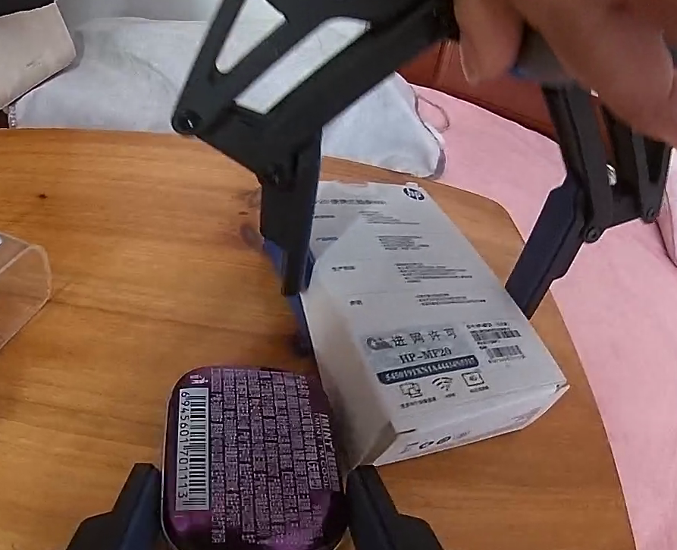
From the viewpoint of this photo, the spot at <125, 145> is 248mm away.
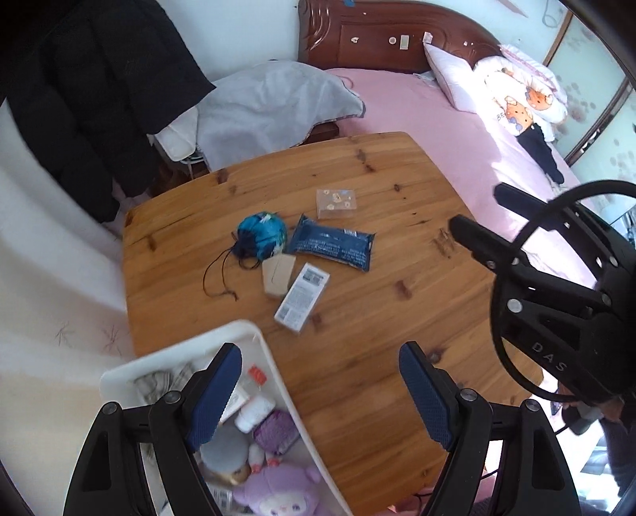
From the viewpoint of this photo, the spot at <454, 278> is 362mm away.
